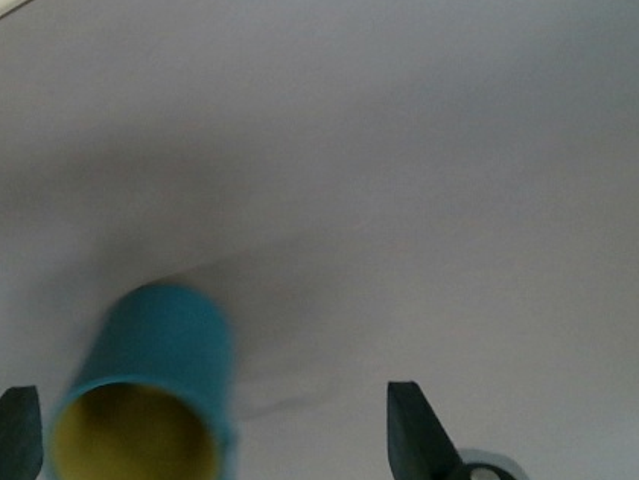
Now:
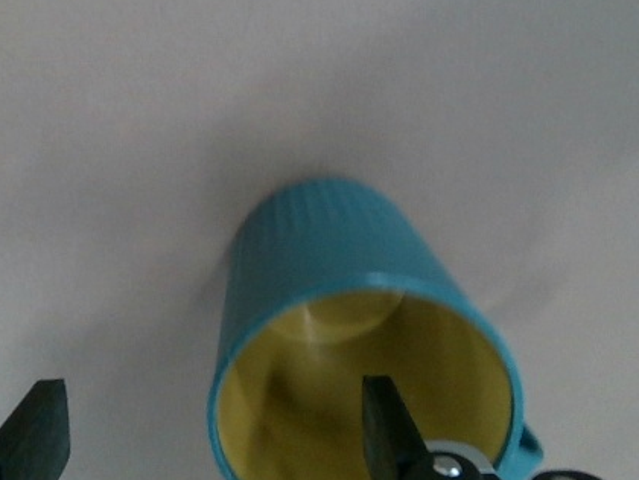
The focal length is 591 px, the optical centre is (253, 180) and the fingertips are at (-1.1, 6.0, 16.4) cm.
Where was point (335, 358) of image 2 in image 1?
[136, 416]
